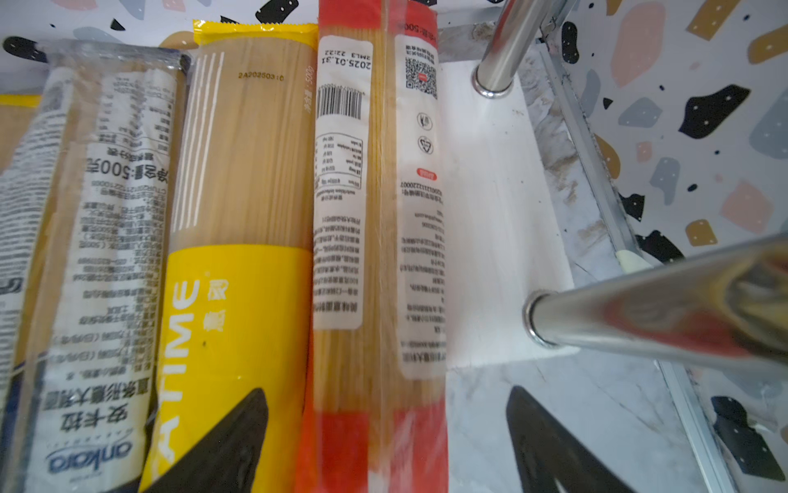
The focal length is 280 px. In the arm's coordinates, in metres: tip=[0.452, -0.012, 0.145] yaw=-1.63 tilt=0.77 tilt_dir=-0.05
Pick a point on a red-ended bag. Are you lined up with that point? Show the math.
Red-ended bag: at (374, 214)
Going straight down, the gripper lands at: (385, 392)
Offset right in the image ≈ -0.004 m
Offset up in the image ≈ 0.074 m
Image right, in the arm's axes = (cos(yaw), sin(yaw)) = (cos(-1.63), sin(-1.63)) = (-0.059, -0.998)
Image up, in the arm's axes = (-sin(yaw), cos(yaw)) = (0.998, -0.059)
Move = offset right × image right + offset up × image up = -0.004 × (-0.059, -0.998) + 0.074 × (0.998, -0.059) = (0.074, 0.000) m
New position = tip + move = (0.452, -0.012) + (0.074, 0.000) = (0.526, -0.012) m
Length of the move = √(0.074² + 0.000²) = 0.074 m
Lined up (within 0.02 m)? 0.074 ≥ 0.02, so no
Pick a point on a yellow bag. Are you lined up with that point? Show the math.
Yellow bag: at (247, 171)
Going straight down, the gripper lands at: (385, 392)
Offset right in the image ≈ -0.073 m
Offset up in the image ≈ 0.099 m
Image right, in the arm's axes = (cos(yaw), sin(yaw)) = (cos(-1.63), sin(-1.63)) = (-0.059, -0.998)
Image up, in the arm's axes = (-sin(yaw), cos(yaw)) = (0.998, -0.059)
Move = offset right × image right + offset up × image up = -0.073 × (-0.059, -0.998) + 0.099 × (0.998, -0.059) = (0.103, 0.067) m
New position = tip + move = (0.452, -0.012) + (0.103, 0.067) = (0.555, 0.055) m
Length of the move = √(0.103² + 0.067²) = 0.123 m
Lined up (within 0.02 m)? 0.123 ≥ 0.02, so no
